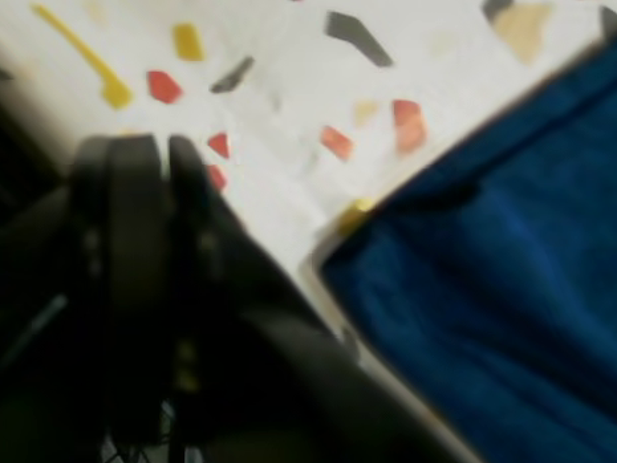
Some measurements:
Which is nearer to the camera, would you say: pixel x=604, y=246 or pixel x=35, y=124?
pixel x=35, y=124
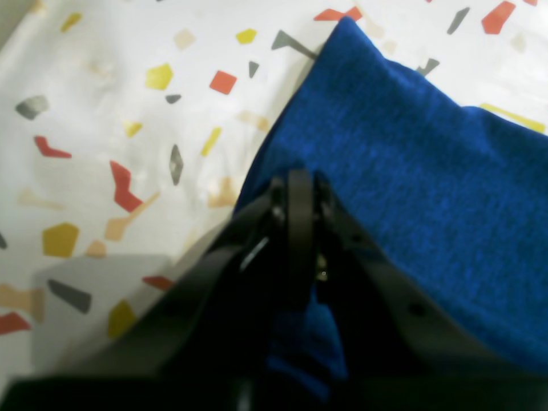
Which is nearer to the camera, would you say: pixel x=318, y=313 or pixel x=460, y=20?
pixel x=318, y=313
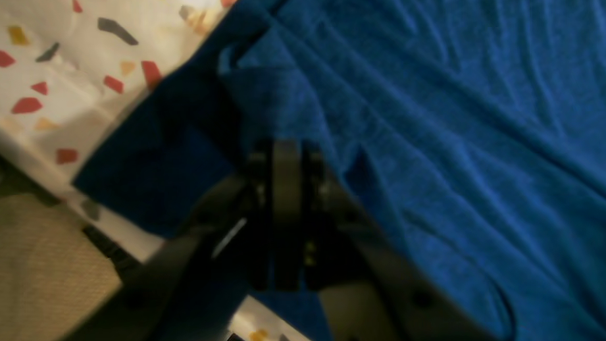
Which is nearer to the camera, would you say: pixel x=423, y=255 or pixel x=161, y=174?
pixel x=161, y=174
